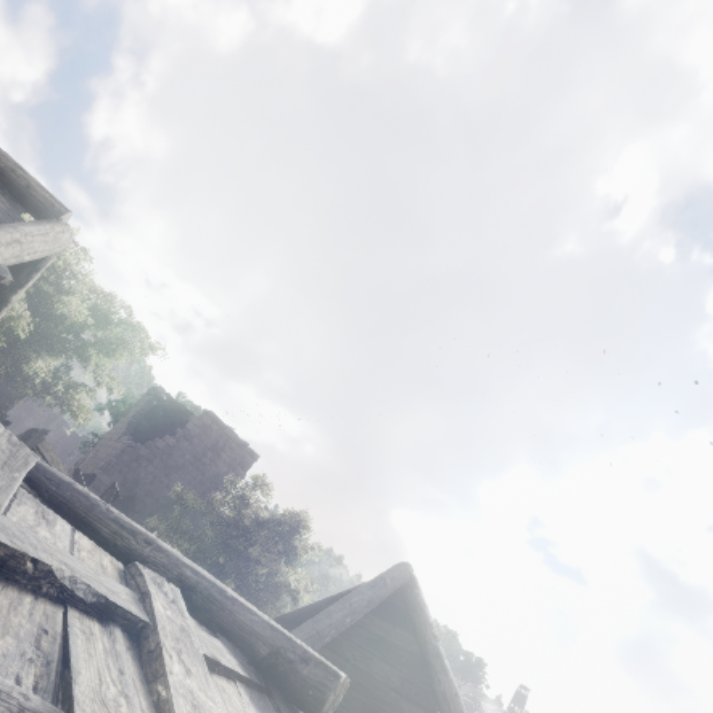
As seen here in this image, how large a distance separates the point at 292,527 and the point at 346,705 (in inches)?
502

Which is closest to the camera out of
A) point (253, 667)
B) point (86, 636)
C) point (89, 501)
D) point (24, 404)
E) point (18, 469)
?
point (86, 636)

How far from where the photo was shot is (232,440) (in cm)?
2861

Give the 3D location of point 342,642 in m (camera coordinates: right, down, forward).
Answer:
(-0.32, 6.23, 10.63)

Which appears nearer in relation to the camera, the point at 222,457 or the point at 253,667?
the point at 253,667

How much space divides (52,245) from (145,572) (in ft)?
17.4

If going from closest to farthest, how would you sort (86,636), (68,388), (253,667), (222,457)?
1. (86,636)
2. (253,667)
3. (68,388)
4. (222,457)

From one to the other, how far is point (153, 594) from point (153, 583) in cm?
49

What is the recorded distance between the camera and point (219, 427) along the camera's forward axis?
2824cm

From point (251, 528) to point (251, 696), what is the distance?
1677 cm

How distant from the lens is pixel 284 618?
39.8 ft

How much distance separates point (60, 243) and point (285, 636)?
248 inches

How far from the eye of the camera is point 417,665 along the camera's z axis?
9001mm

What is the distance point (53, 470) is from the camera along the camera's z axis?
6320 millimetres

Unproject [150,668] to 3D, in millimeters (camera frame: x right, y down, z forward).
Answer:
(-1075, 1637, 2562)

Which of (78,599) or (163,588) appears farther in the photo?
(163,588)

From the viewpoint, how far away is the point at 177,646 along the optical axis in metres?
2.95

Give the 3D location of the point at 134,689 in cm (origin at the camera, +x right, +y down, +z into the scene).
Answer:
(-102, 154, 225)

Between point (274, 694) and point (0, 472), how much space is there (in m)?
2.71

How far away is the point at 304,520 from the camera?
2201cm

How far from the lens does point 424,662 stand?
348 inches

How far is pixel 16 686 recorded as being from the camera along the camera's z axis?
1.71 meters

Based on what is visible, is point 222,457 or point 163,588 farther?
point 222,457
